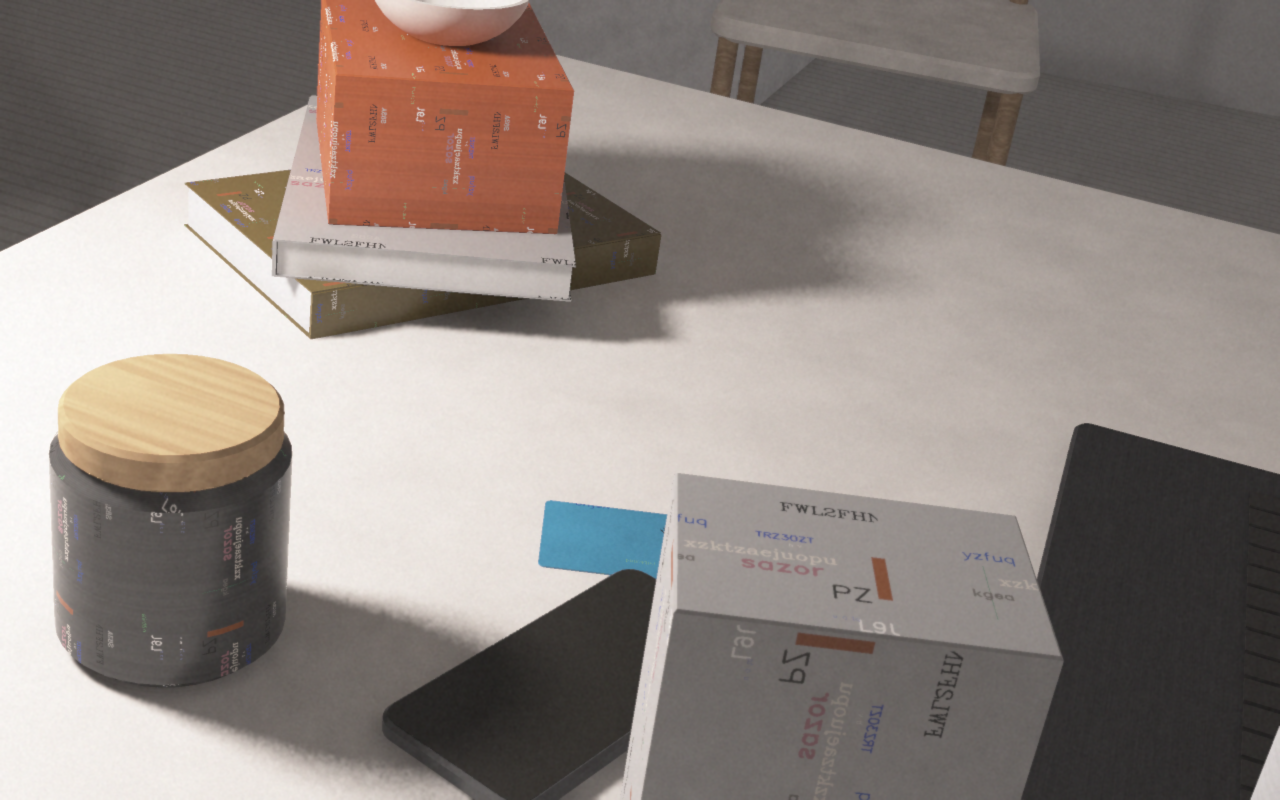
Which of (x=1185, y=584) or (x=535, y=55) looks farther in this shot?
(x=535, y=55)

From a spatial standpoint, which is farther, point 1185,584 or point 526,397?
point 526,397

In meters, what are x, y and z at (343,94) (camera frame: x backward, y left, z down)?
(-0.862, 0.151, -0.155)

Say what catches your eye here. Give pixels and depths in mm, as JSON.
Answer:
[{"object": "jar", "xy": [170, 519], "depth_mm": 583}, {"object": "bowl", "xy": [453, 19], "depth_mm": 893}]

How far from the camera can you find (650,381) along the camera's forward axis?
89.2cm

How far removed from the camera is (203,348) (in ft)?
2.815

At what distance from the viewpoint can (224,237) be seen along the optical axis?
94.8 cm

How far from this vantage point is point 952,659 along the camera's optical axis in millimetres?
413

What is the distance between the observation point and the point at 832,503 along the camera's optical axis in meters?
0.462

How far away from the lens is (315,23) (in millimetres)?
3513

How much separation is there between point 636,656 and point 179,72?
8.880 feet

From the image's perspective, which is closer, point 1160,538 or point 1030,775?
point 1030,775

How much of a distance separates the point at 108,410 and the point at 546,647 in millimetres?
189

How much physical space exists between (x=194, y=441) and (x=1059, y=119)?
3269 millimetres

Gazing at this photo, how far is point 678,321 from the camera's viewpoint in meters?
0.961

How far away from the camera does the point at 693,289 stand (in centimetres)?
100.3

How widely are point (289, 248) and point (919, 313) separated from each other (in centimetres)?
37.7

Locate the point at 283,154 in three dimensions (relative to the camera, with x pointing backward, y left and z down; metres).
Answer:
(-1.105, 0.233, -0.160)
